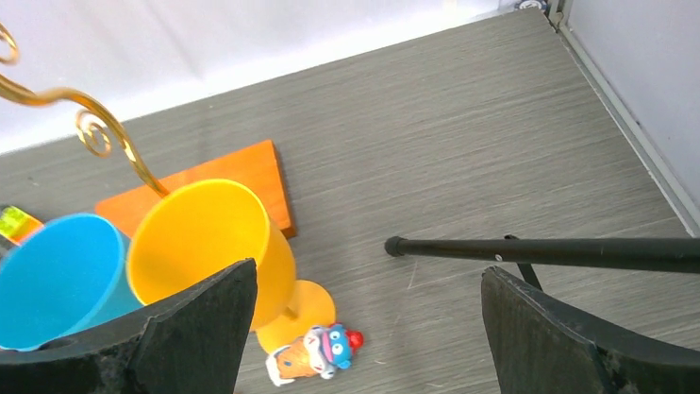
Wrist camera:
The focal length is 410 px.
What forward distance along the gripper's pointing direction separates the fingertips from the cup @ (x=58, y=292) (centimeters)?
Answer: Approximately 5.3 cm
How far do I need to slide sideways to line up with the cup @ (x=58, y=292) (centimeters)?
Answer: Left 20.4 cm
